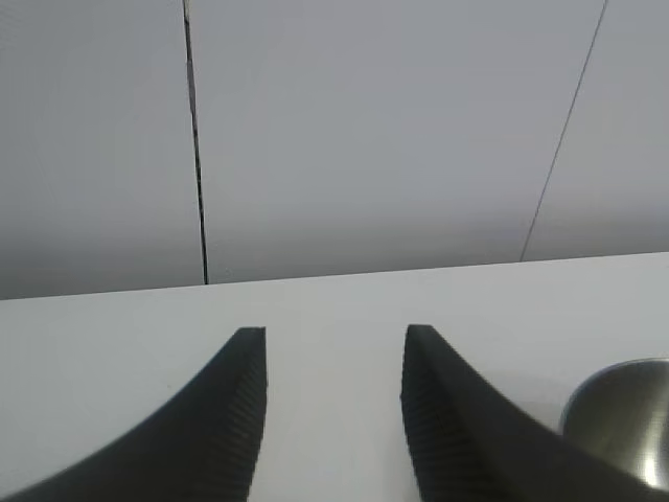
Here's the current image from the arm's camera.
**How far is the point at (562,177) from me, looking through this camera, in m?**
0.643 metres

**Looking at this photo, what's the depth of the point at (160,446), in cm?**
7.2 centimetres

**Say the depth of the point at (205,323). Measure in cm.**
48.0 centimetres

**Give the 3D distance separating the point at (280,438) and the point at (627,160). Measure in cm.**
52.1 centimetres

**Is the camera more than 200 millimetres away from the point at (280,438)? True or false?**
true

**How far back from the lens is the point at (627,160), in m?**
0.649 metres

